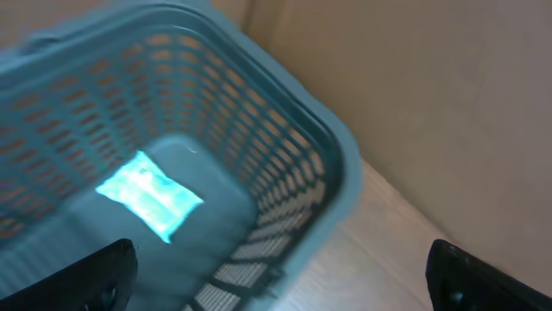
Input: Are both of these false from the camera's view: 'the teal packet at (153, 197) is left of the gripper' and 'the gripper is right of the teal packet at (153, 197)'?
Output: no
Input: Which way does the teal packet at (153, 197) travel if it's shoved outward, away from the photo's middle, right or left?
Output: left
